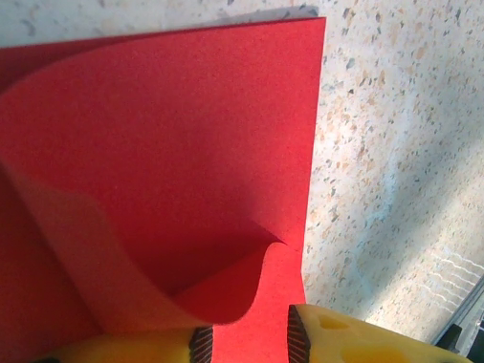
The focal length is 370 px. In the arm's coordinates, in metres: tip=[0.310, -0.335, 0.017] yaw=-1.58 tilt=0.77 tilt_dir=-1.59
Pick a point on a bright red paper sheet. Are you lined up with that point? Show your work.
Bright red paper sheet: pixel (154, 152)
Spot straight below the gripper: (228, 305)
Offset right in the picture: about -0.016 m
Offset up in the picture: about 0.049 m
Picture right, in the arm's axes = (cos(yaw), sin(yaw)) = (cos(-1.58), sin(-1.58)) = (-0.009, -1.000)
Picture up, in the arm's axes = (-sin(yaw), cos(yaw)) = (1.000, -0.009)
Move = offset right * picture right + offset up * picture up = -0.016 * (-0.009, -1.000) + 0.049 * (1.000, -0.009) = (0.049, 0.016) m
Goal = tip + move = (0.310, -0.335) + (0.049, 0.016) = (0.359, -0.319) m
Length of the move = sqrt(0.049^2 + 0.016^2) = 0.052 m
Lined up (within 0.02 m)? 0.052 >= 0.02, so no
